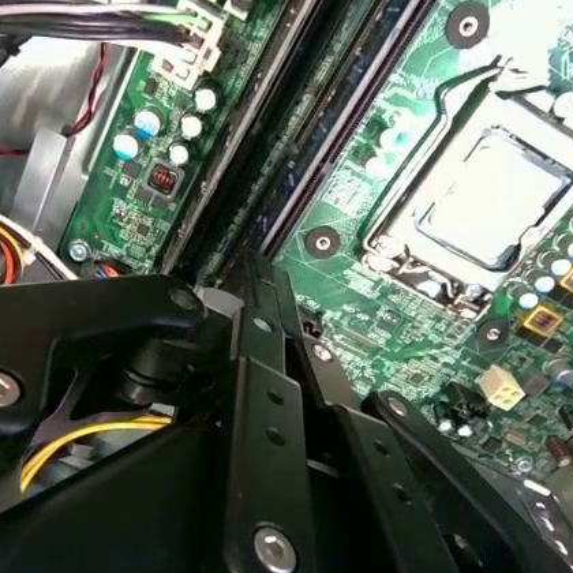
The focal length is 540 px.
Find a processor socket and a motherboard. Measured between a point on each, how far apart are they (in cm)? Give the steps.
Processor socket: pixel (498, 169), depth ≈ 16.6 cm
Motherboard: pixel (468, 257), depth ≈ 18.2 cm
Difference across the image ≈ 2.5 cm
Depth difference = 18.2 - 16.6 = 1.6 cm
Straight-line distance = √(difference across the image² + depth difference²) = √(2.5² + 1.6²) = 3.0 cm
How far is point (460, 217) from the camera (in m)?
0.17
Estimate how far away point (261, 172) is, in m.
0.17
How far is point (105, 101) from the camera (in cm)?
17.3
